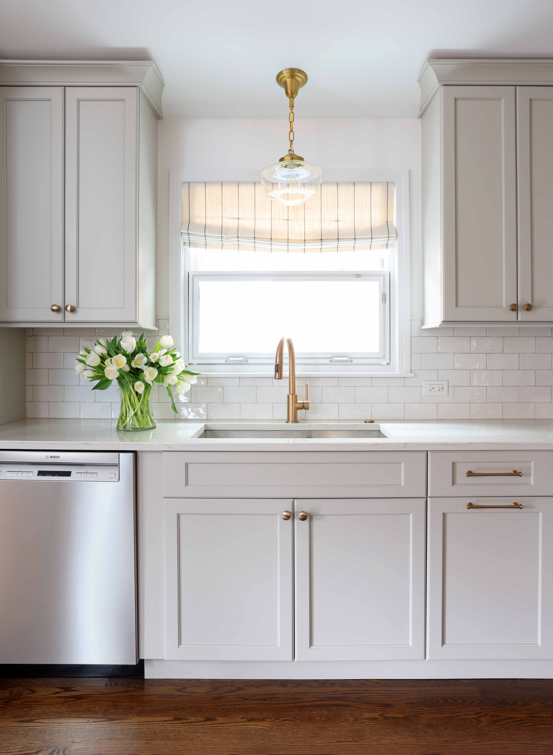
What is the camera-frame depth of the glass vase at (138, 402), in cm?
214.8
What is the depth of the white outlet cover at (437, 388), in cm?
251.6
